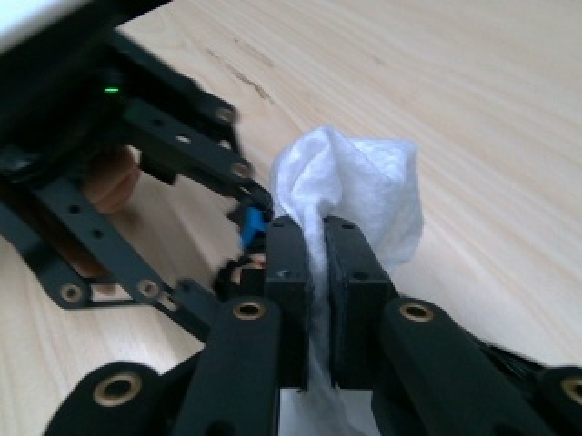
Give the 3D distance separating the point at <348, 44> and the wooden table at <521, 137>. Going straight from the point at <348, 44> to the wooden table at <521, 137> covers 14.3 centimeters.
Can you tell how far the white wipe at <357, 186> is from the camera? The white wipe at <357, 186> is at a depth of 10.1 centimeters.
How distant is the point at <368, 71> from the white wipe at <357, 186>? The white wipe at <357, 186> and the point at <368, 71> are 20.4 centimeters apart.
Give me the depth of the wooden table at <521, 137>. From the lens, the wooden table at <521, 137> is about 22.5 centimeters away.
Does the point at <368, 71> appear closer to the camera than the point at <530, 289> in this picture? Reply YES or NO. NO.
